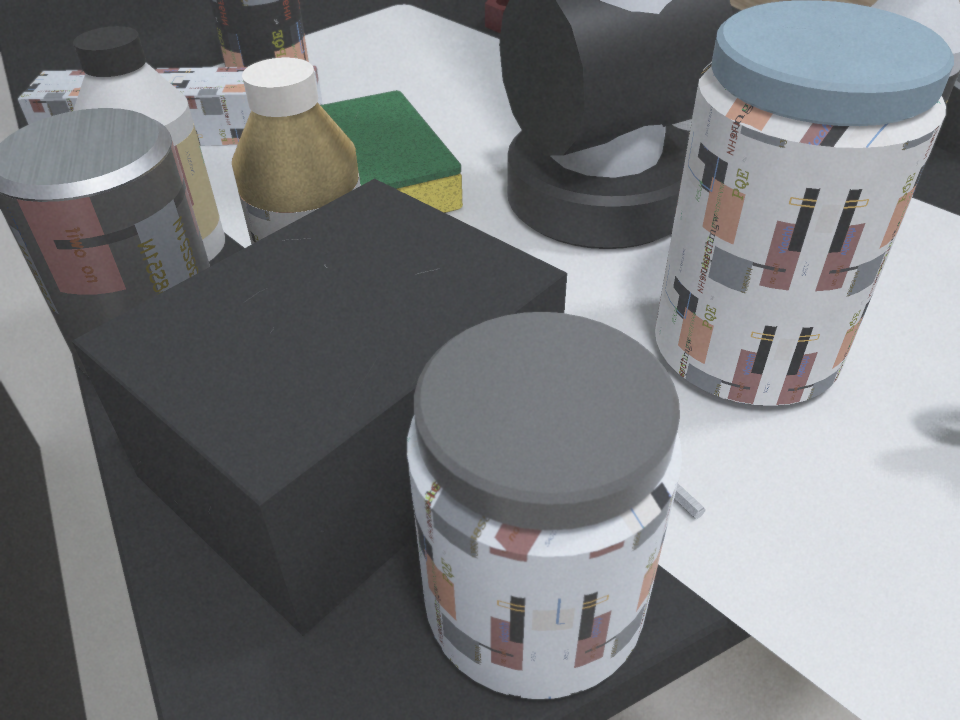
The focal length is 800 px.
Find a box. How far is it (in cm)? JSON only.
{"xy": [304, 385], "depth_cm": 27.1}
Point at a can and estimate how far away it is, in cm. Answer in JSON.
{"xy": [99, 214], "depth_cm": 31.9}
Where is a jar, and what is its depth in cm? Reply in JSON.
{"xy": [795, 192], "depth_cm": 29.0}
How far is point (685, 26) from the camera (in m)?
0.405
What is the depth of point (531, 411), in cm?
21.9
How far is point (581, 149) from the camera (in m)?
0.432
